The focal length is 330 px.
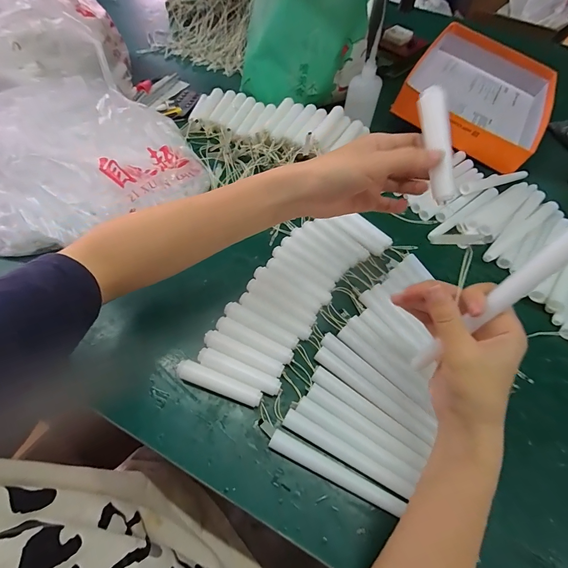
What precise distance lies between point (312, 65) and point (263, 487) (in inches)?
22.72

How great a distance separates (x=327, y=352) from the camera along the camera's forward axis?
1.151ft

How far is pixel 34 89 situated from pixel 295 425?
1.767 ft

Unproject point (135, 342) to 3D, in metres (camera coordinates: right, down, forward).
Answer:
(-0.174, 0.069, 0.386)

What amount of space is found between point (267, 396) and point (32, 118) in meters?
0.48

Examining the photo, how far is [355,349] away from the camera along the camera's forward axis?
1.182 ft

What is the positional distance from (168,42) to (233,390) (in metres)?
0.81

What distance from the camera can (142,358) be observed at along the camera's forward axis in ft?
1.26

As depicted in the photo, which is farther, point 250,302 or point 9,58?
point 9,58

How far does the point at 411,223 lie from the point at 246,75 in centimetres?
40.5

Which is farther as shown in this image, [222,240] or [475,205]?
[475,205]

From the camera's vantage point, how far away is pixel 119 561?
25.1cm

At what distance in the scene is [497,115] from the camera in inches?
23.84

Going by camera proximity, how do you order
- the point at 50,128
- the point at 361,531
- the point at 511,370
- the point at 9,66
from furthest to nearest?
the point at 9,66
the point at 50,128
the point at 361,531
the point at 511,370

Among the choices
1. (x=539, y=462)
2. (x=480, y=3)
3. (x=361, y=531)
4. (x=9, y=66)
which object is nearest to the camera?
(x=361, y=531)

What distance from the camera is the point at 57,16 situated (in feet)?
1.29

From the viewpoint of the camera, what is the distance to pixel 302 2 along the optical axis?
0.46 m

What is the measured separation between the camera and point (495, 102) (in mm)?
625

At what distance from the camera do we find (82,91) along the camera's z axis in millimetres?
461

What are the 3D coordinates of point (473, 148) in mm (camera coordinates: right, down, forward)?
(303, -217, 528)

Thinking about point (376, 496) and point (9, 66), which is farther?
point (9, 66)

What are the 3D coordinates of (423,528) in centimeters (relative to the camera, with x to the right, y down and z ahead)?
(9.9, 17.3, 23.2)

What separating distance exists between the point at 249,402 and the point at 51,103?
18.84 inches
